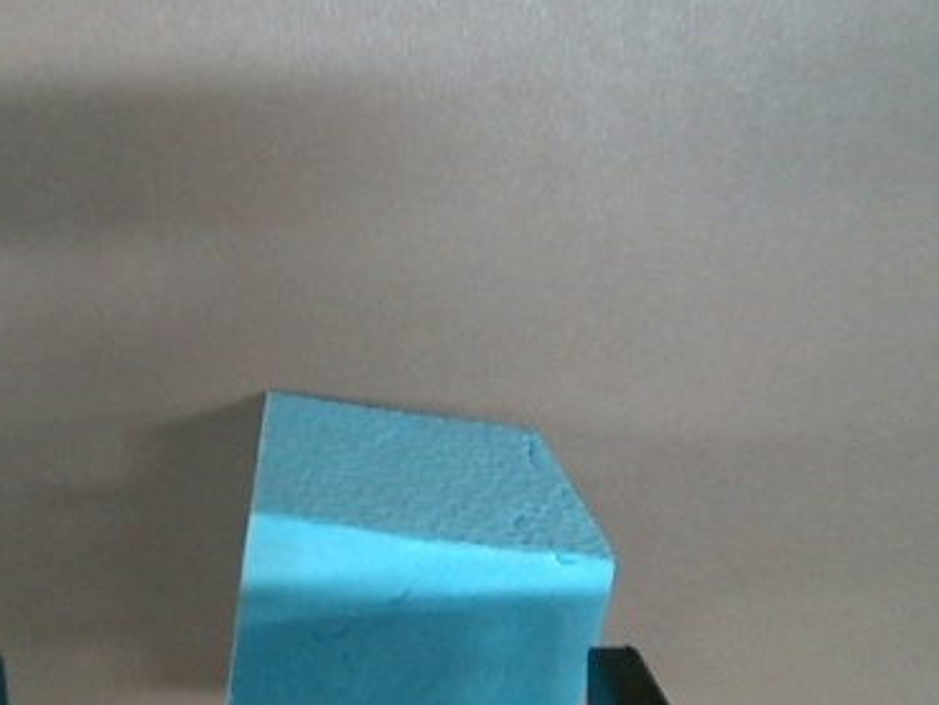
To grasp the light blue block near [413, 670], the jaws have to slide right.
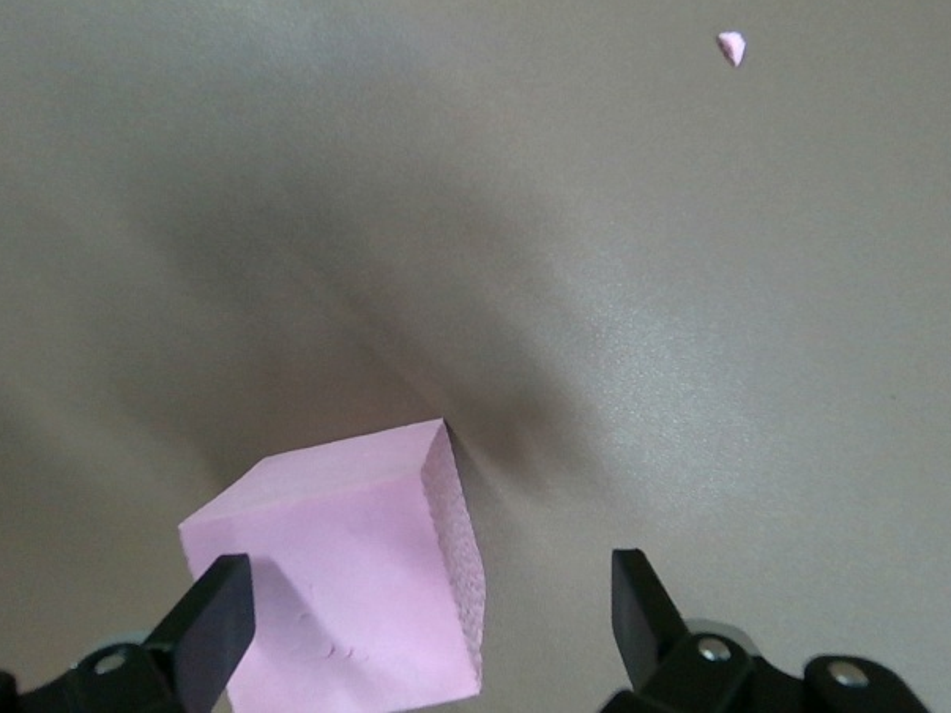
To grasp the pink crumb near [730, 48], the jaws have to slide right.
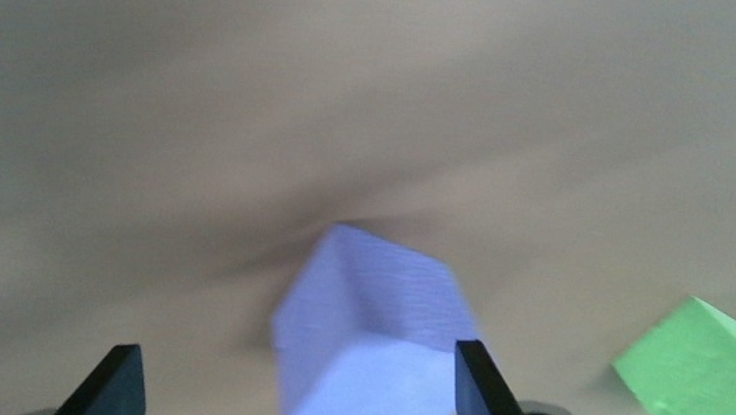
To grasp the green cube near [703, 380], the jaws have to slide right.
